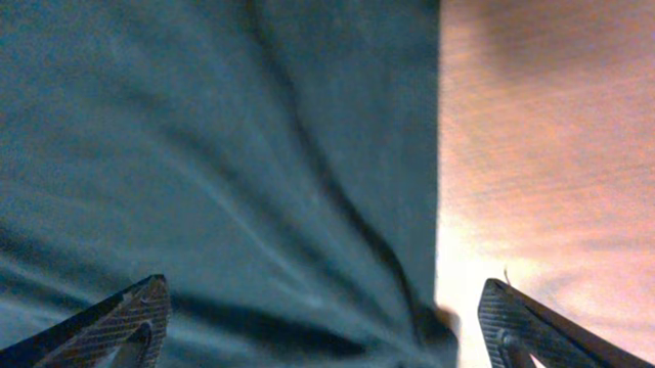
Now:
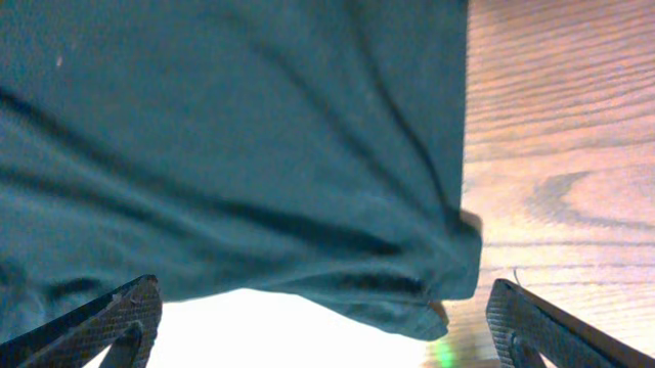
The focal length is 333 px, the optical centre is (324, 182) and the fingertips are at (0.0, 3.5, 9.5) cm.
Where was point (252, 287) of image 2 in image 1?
out of view
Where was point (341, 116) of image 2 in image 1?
[284, 214]
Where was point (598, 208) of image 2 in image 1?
[595, 307]
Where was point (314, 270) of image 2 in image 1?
out of view
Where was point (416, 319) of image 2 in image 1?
out of view
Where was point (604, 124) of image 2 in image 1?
[607, 221]
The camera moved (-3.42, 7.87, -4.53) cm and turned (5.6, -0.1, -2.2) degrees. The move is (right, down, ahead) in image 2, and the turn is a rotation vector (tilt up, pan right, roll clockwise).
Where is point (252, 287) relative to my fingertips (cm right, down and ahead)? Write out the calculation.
Same point in image 1: out of view, so can't triangulate
Depth by eye ≈ 27.7 cm
Right of the camera = (x - centre x) × depth / focal length = (252 - 324) × 27.7 / 333 = -6.0 cm
Down from the camera = (y - centre y) × depth / focal length = (287 - 182) × 27.7 / 333 = 8.7 cm
Offset = (right, down, depth) - fingertips = (-6.0, 8.7, 27.7) - (0.0, 3.5, 9.5) = (-6.0, 5.2, 18.2) cm
Would the fingertips close on that exact spot? no
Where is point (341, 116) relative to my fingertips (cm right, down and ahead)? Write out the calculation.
Same point in image 1: (284, 214)
Lens distortion: small
Without the rotation = (284, 214) rotated by (-5.6, 0.1, 2.2) degrees = (282, 246)
Shift in y = 246 - 116 = 130 px
Pixels from centre = 246 - 182 = 64 px
Depth = (focal length × move down - pixels from centre × move ahead) / shift = (333 × 7.87 - 64 × (-4.53)) / 130 = (2620.71 - (-289.92)) / 130 = 2910.63 / 130 = 22.4 cm
Right of the camera = (x - centre x) × depth / focal length = (341 - 324) × 22.4 / 333 = 1.1 cm
Down from the camera = (y - centre y) × depth / focal length = (116 - 182) × 22.4 / 333 = -4.4 cm
Offset = (right, down, depth) - fingertips = (1.1, -4.4, 22.4) - (0.0, 3.5, 9.5) = (1.1, -7.9, 12.9) cm
Would the fingertips close on that exact spot? no
